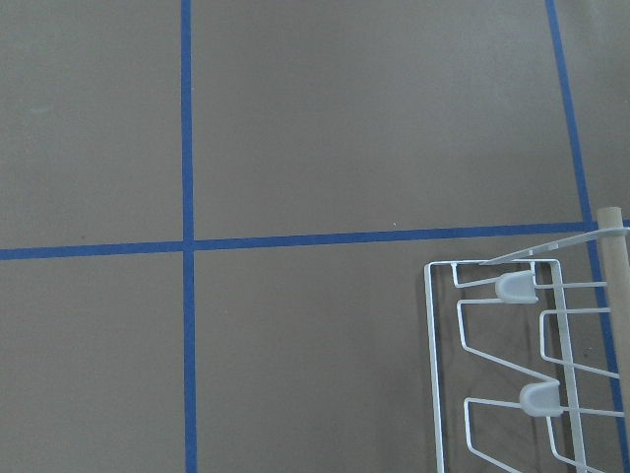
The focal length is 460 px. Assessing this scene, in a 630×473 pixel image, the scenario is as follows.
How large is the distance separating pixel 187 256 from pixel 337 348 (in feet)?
0.545

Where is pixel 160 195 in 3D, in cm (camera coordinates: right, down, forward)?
(-15.0, -4.2, 44.4)

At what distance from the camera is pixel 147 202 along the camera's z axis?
0.442 metres

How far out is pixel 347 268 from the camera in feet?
1.453

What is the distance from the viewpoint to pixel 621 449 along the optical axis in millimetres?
429

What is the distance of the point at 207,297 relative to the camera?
1.410 ft

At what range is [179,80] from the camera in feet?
1.531

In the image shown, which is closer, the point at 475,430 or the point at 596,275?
the point at 475,430

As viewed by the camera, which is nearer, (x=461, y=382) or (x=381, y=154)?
(x=461, y=382)

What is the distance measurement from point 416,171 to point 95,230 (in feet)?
1.046

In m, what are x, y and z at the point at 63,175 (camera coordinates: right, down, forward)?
(-0.243, -0.060, 0.441)

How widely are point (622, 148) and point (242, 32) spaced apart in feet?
1.385

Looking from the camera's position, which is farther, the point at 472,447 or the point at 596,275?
the point at 596,275

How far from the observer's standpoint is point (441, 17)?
500 millimetres

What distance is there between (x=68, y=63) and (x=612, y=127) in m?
0.574

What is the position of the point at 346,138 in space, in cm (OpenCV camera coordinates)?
(3.3, -10.2, 46.7)

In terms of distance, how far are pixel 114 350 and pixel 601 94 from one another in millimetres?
564

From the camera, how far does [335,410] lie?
1.372ft

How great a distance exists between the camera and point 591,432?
1.409ft

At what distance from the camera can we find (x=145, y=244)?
1.426ft

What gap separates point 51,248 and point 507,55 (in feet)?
1.662
